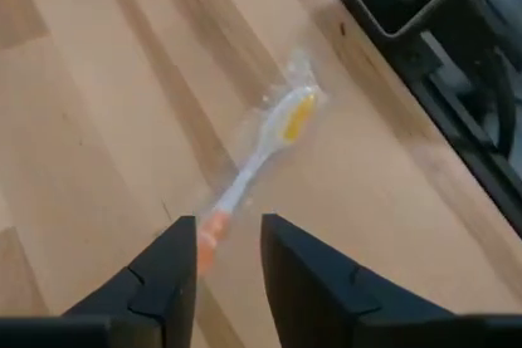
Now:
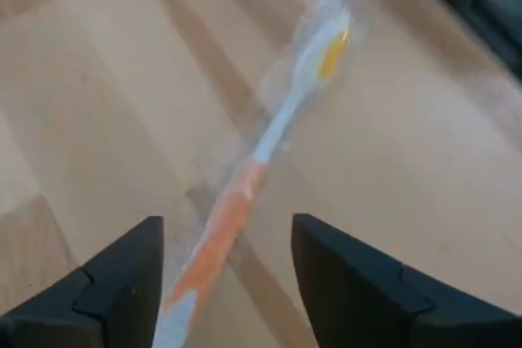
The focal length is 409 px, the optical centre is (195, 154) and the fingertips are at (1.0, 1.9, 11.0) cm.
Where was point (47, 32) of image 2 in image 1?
[32, 68]
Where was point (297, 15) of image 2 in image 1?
[268, 79]
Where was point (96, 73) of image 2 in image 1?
[76, 114]
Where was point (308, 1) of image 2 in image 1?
[280, 64]
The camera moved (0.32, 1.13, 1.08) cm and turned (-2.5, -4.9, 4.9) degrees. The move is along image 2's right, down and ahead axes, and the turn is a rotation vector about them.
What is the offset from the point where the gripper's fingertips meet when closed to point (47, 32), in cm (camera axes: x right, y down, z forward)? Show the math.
Same point in image 1: (32, 68)
Lens distortion: small
Without the rotation = (32, 68) rotated by (2.5, 4.9, -4.9) degrees = (63, 65)
Shift in y = 65 - 32 = 33 px
Pixels from centre = 65 - 154 = -89 px
Depth = (focal length · move down - pixels from centre · move ahead) / shift = (409 · 1.13 - (-89) · 1.08) / 33 = (462.17 - (-96.12)) / 33 = 558.29 / 33 = 16.9 cm
Right of the camera = (x - centre x) · depth / focal length = (47 - 195) · 16.9 / 409 = -6.1 cm
Down from the camera = (y - centre y) · depth / focal length = (32 - 154) · 16.9 / 409 = -5.0 cm
From the fingertips = (right, down, depth) - fingertips = (-6.1, -5.0, 16.9) - (1.0, 1.9, 11.0) = (-7.1, -6.9, 5.9) cm
Between the fingers? no
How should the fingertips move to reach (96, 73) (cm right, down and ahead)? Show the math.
Same point in image 1: (76, 114)
Lens distortion: small
Without the rotation = (76, 114) rotated by (2.5, 4.9, -4.9) degrees = (109, 106)
Shift in y = 106 - 73 = 33 px
Pixels from centre = 106 - 154 = -48 px
Depth = (focal length · move down - pixels from centre · move ahead) / shift = (409 · 1.13 - (-48) · 1.08) / 33 = (462.17 - (-51.84)) / 33 = 514.01 / 33 = 15.6 cm
Right of the camera = (x - centre x) · depth / focal length = (96 - 195) · 15.6 / 409 = -3.8 cm
Down from the camera = (y - centre y) · depth / focal length = (73 - 154) · 15.6 / 409 = -3.1 cm
From the fingertips = (right, down, depth) - fingertips = (-3.8, -3.1, 15.6) - (1.0, 1.9, 11.0) = (-4.8, -5.0, 4.6) cm
Between the fingers? no
